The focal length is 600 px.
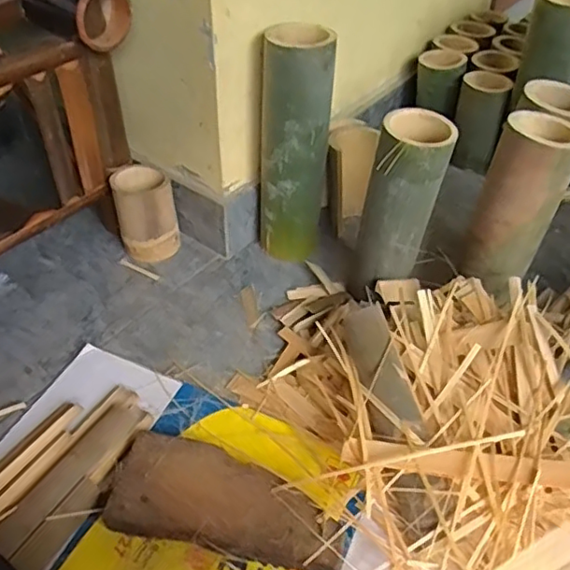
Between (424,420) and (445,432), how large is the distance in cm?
3.0

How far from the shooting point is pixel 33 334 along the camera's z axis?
2.670ft

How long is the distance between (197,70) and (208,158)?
125mm

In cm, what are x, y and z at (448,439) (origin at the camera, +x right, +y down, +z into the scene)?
(17.1, 16.1, 62.5)

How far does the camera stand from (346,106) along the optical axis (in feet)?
3.516

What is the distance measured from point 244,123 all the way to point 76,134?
23.1 cm

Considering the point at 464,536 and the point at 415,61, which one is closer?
the point at 464,536

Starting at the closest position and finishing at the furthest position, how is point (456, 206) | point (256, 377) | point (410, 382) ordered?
point (410, 382), point (256, 377), point (456, 206)

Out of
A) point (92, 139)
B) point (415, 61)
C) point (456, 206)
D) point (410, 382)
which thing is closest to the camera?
point (410, 382)

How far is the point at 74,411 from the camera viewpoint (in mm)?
691

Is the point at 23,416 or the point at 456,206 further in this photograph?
the point at 456,206

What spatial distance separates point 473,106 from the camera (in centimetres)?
109.4

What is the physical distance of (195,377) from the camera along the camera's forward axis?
29.85 inches

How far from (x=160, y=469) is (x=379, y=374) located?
260 mm

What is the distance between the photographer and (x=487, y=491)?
1.922 ft

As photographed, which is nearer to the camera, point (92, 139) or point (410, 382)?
point (410, 382)

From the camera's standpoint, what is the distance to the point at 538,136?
668 mm

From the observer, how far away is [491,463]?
1.957ft

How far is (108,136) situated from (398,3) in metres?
0.568

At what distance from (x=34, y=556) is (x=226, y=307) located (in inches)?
15.43

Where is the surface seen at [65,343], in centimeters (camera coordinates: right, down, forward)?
(-29.2, 7.8, 80.1)

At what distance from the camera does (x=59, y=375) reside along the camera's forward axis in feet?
2.481

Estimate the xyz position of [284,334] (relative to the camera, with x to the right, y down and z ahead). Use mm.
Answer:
(-1, 66, 813)
